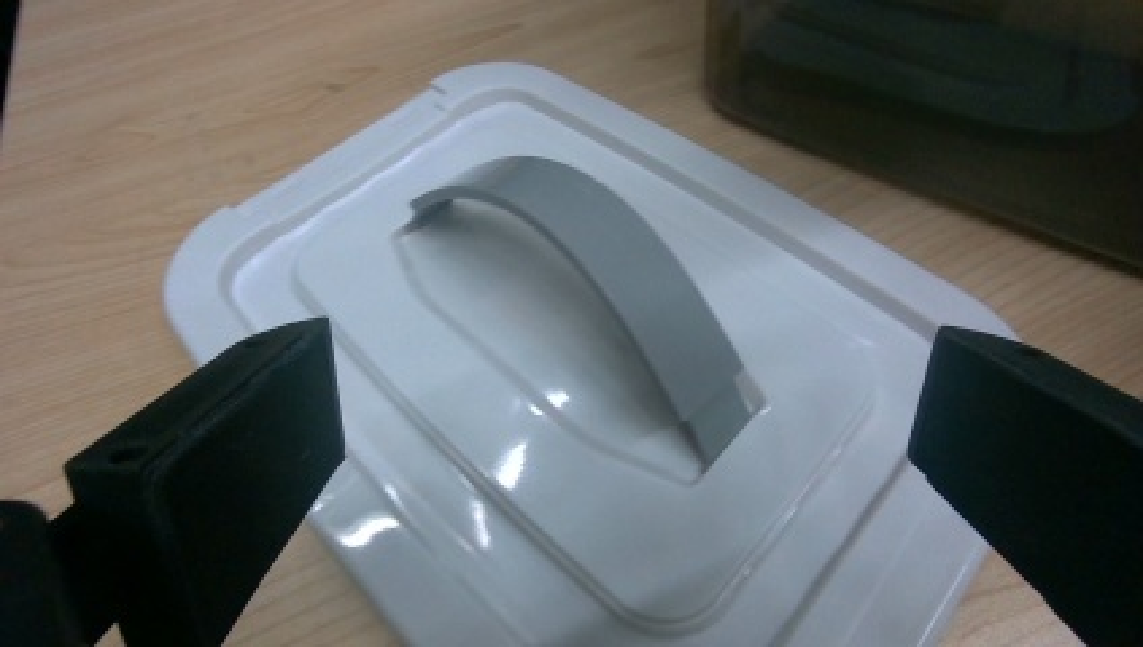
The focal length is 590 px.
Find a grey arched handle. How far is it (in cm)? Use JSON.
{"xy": [572, 208], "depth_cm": 14.8}
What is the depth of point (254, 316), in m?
0.191
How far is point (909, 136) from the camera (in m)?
0.194
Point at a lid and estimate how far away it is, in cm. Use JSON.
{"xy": [688, 292], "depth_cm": 15.0}
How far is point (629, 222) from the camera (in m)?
0.150
